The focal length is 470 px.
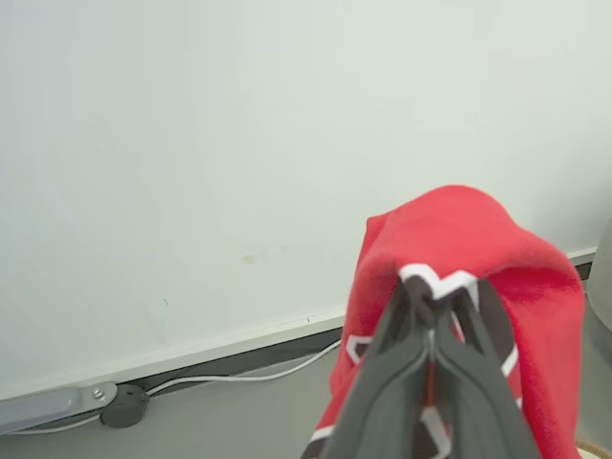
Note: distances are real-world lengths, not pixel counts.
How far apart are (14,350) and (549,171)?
0.725m

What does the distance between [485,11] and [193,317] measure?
51.2 cm

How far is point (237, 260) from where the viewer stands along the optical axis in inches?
24.22

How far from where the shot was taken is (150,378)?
0.680m

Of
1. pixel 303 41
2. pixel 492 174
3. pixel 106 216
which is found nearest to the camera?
pixel 303 41

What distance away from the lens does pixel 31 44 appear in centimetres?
45.6

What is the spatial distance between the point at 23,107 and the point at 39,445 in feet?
1.414

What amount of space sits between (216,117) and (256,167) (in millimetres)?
68

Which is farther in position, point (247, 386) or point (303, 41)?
point (247, 386)

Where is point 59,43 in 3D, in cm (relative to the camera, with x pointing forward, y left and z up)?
(46.0, 20.7, 15.9)

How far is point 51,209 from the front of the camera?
53.7 cm

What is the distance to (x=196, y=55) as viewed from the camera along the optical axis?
482 millimetres

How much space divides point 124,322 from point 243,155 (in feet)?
0.866

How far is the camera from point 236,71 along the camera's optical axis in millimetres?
496

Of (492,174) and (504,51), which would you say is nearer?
(504,51)

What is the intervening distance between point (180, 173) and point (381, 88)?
236 millimetres

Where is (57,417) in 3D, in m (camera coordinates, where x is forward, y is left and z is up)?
(0.624, 0.298, -0.230)

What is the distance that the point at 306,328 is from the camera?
26.92 inches

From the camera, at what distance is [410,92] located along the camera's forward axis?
53.5 centimetres

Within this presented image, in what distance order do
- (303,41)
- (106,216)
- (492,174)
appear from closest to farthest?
(303,41), (106,216), (492,174)

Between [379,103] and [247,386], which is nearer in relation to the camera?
[379,103]

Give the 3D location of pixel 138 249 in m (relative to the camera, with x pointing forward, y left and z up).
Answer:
(0.581, 0.184, -0.024)

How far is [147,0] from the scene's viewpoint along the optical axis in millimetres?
453
